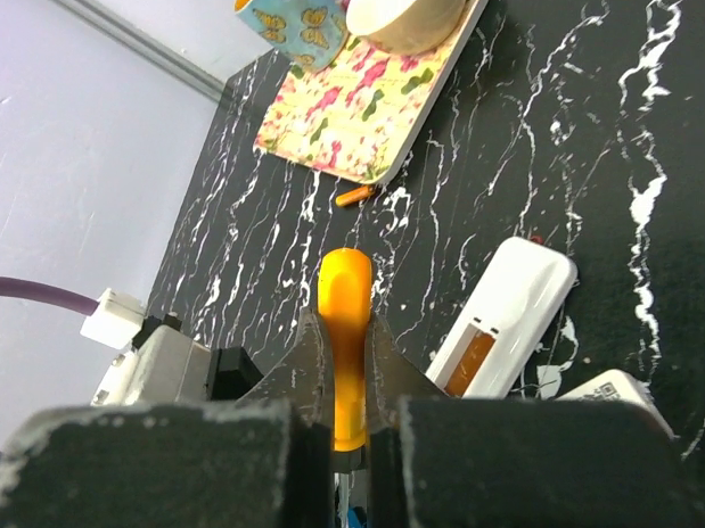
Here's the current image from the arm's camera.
The depth of the orange-handled screwdriver near (x=343, y=294) is 12.8 cm.
Between the surface at (x=324, y=389) and the surface at (x=121, y=184), the one lying at greater depth is the surface at (x=121, y=184).
From where the picture was taken, the surface at (x=281, y=380) is about 9.1 cm away.
In this image, the depth of the surface at (x=25, y=79) is roughly 67.2 cm.
